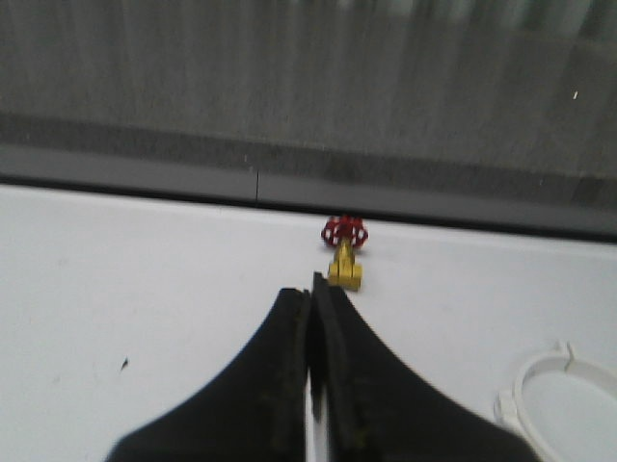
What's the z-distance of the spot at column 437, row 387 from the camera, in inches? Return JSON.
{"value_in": 15.9}
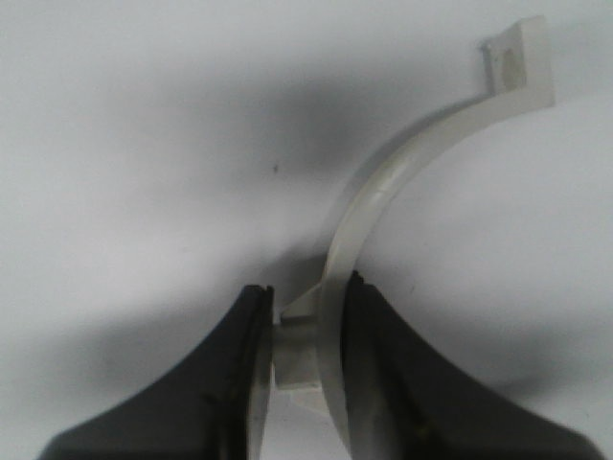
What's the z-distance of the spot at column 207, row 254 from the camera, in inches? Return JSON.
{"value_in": 5.1}
